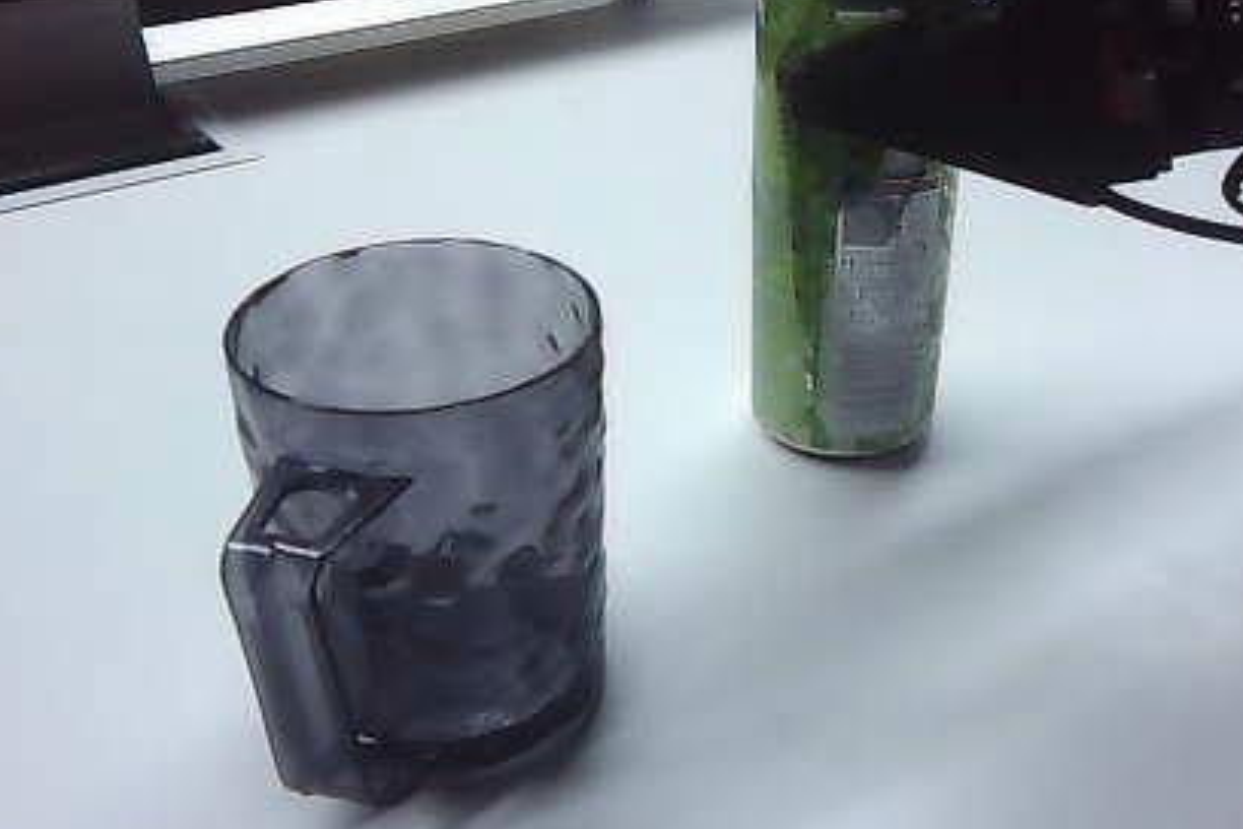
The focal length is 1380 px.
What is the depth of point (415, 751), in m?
0.29
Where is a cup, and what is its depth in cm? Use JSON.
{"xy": [415, 583], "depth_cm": 26.5}
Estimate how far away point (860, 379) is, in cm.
39.2
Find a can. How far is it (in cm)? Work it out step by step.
Pixel: (848, 211)
Edges: (753, 184), (953, 197)
Size in the image = √((953 − 753)² + (197 − 184)²) = 200 px
Actual size ≈ 5.3 cm
Depth = focal length × actual size / size in the image = 1380 × 5.3 / 200 = 36.6 cm
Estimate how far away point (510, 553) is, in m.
0.27
